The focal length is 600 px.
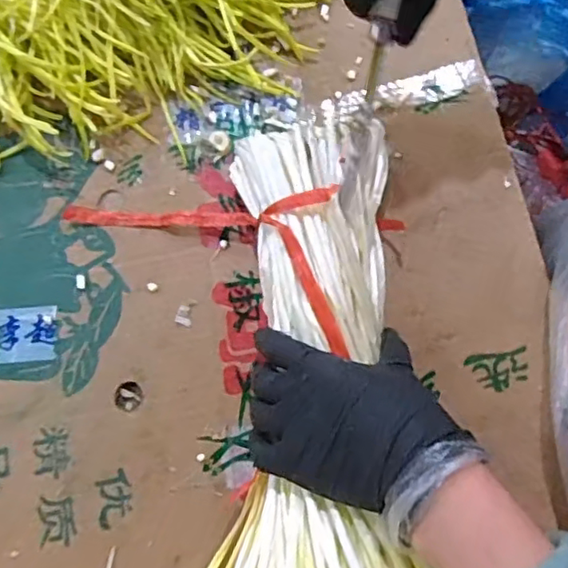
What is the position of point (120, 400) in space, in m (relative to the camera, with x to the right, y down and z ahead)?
(-0.114, 0.078, 0.447)

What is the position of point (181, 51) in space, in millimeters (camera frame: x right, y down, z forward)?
(-80, -187, 464)

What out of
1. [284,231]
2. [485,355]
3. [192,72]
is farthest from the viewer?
[192,72]

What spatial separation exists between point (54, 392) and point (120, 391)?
47 millimetres

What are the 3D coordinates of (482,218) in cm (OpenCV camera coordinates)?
(14.9, -5.1, 43.9)

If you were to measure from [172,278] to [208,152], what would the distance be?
0.10 m

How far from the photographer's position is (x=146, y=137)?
48.2 centimetres

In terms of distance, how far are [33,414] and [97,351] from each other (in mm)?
60

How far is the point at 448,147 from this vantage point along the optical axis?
0.45 m

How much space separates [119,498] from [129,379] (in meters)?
0.08

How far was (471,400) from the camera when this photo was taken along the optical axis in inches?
16.67

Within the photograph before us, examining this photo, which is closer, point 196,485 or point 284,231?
point 284,231

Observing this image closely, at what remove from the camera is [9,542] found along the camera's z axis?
435 mm

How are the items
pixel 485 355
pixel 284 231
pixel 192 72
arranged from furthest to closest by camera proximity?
pixel 192 72 > pixel 485 355 > pixel 284 231

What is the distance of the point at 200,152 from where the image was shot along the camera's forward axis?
0.47 meters

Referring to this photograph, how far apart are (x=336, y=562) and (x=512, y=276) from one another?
0.22m

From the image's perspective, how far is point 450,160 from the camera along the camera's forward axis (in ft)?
1.47

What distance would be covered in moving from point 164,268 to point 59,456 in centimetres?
14.6

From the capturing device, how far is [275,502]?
38.2 cm

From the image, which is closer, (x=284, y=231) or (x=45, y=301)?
(x=284, y=231)

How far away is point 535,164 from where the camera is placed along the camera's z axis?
3.907ft

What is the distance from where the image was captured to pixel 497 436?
0.42 meters
